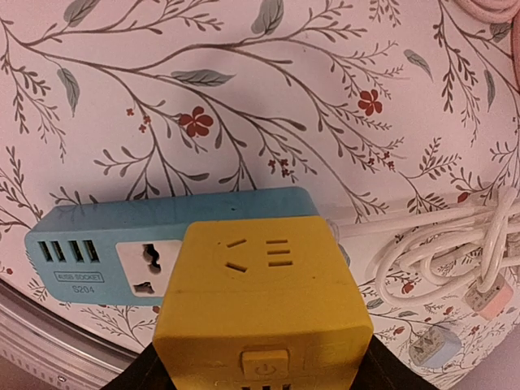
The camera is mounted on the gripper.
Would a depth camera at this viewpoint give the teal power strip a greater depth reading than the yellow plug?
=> yes
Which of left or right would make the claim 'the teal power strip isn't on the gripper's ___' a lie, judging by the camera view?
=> left
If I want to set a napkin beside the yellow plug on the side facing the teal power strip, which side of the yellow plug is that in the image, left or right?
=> left
